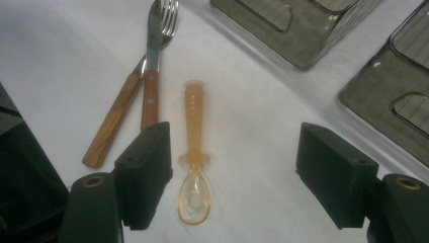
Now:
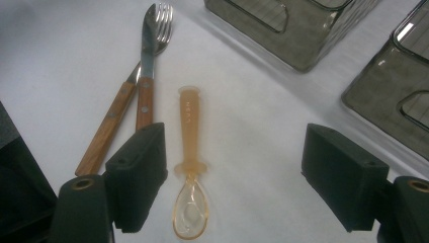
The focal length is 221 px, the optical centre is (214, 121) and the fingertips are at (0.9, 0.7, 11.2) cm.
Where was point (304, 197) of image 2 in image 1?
[299, 189]
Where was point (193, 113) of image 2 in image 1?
[198, 107]
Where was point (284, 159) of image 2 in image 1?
[282, 153]
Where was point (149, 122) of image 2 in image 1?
[154, 114]
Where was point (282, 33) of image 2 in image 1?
[285, 33]
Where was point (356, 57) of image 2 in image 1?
[354, 57]
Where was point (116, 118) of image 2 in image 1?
[122, 109]
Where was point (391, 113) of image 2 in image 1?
[383, 112]
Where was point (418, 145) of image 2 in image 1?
[406, 142]
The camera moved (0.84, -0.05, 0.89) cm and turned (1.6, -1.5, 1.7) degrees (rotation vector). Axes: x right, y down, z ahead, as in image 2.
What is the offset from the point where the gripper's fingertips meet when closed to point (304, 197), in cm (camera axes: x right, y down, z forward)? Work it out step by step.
Same point in image 1: (299, 189)
Lens distortion: small
Corrected for the turn = (299, 189) rotated by (-1.6, 1.5, -1.7) degrees = (309, 194)
Parallax in x = 309 - 304 = 5 px, too small to triangulate
Depth ≈ 17.5 cm
Right of the camera = (x - centre x) · depth / focal length = (304 - 214) · 17.5 / 221 = 7.1 cm
Down from the camera = (y - centre y) · depth / focal length = (197 - 121) · 17.5 / 221 = 6.0 cm
From the fingertips = (right, down, depth) - fingertips = (7.1, 6.0, 17.5) - (0.9, 0.7, 11.2) = (6.2, 5.3, 6.3) cm
Would the fingertips close on that exact spot? no
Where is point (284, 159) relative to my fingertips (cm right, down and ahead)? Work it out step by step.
Same point in image 1: (282, 153)
Lens distortion: small
Corrected for the turn = (282, 153) rotated by (-1.6, 1.5, -1.7) degrees = (290, 157)
Parallax in x = 290 - 284 = 6 px, too small to triangulate
Depth ≈ 18.8 cm
Right of the camera = (x - centre x) · depth / focal length = (284 - 214) · 18.8 / 221 = 6.0 cm
Down from the camera = (y - centre y) · depth / focal length = (159 - 121) · 18.8 / 221 = 3.2 cm
From the fingertips = (right, down, depth) - fingertips = (6.0, 3.2, 18.8) - (0.9, 0.7, 11.2) = (5.1, 2.5, 7.6) cm
Would the fingertips close on that exact spot? no
